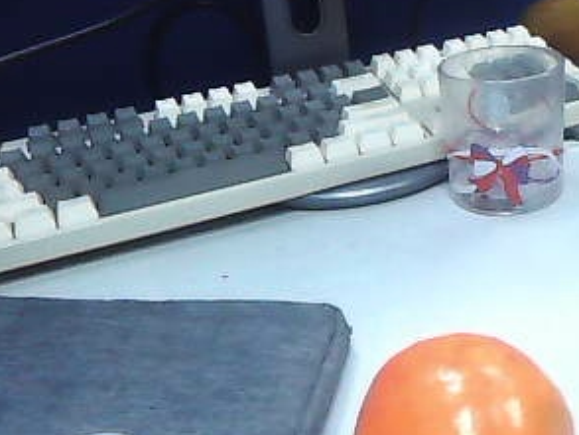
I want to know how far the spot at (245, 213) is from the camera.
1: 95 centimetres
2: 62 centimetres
2
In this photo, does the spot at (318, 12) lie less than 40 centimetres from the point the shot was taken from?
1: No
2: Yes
1
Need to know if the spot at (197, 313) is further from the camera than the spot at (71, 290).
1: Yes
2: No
2
